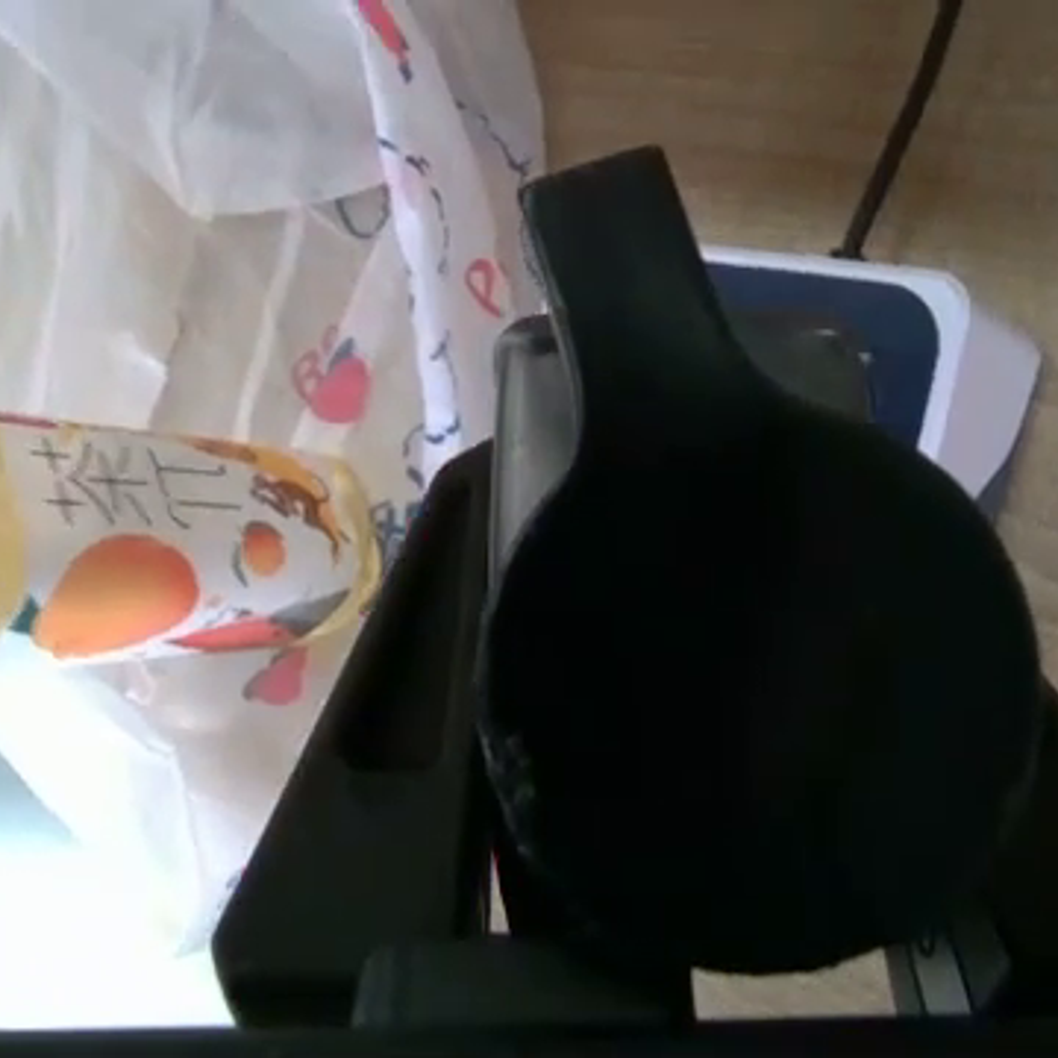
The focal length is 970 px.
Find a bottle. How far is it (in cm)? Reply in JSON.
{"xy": [104, 542], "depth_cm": 24.8}
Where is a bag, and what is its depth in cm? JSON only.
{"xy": [121, 216], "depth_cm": 36.8}
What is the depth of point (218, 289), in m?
0.38
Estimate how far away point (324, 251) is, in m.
0.35
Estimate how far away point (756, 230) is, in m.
0.25
